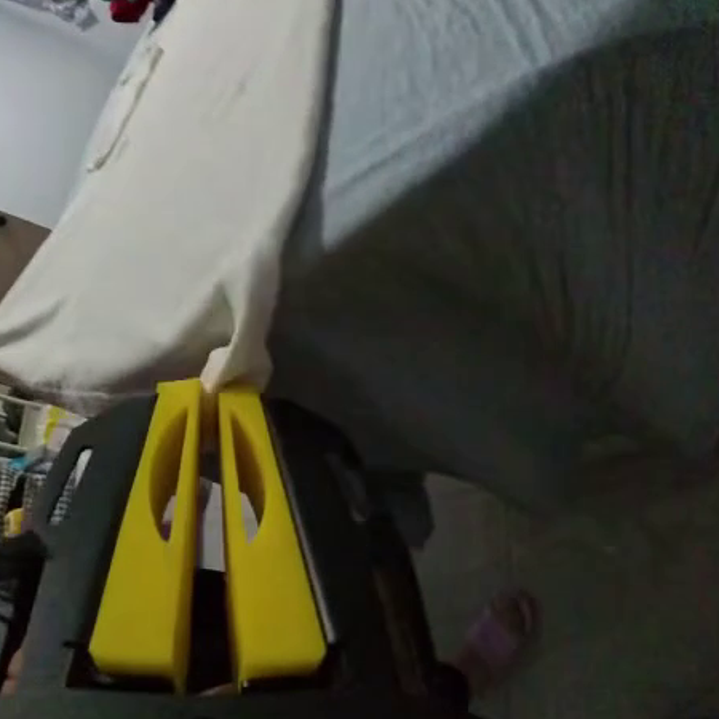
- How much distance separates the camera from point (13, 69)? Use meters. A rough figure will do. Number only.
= 2.67
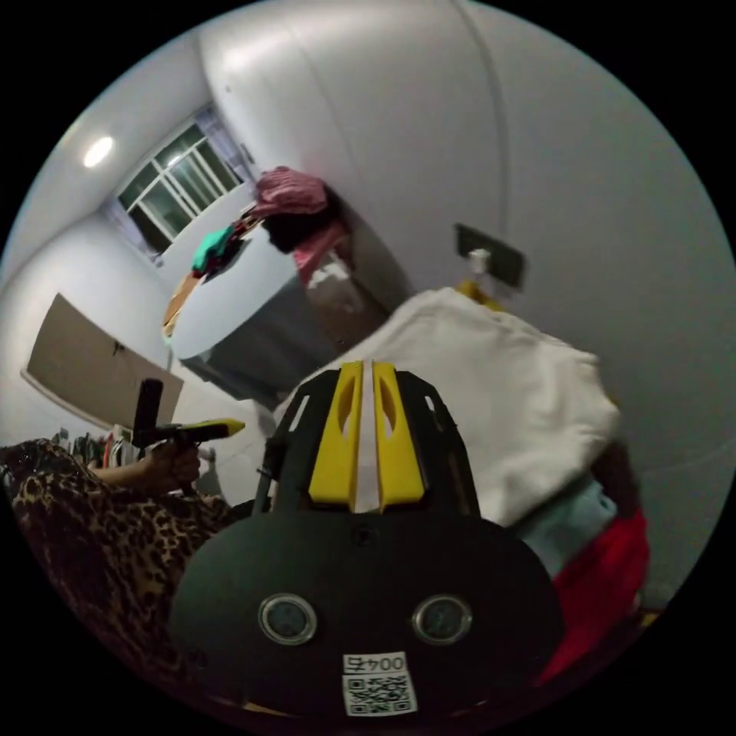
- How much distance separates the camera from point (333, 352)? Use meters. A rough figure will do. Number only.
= 1.54
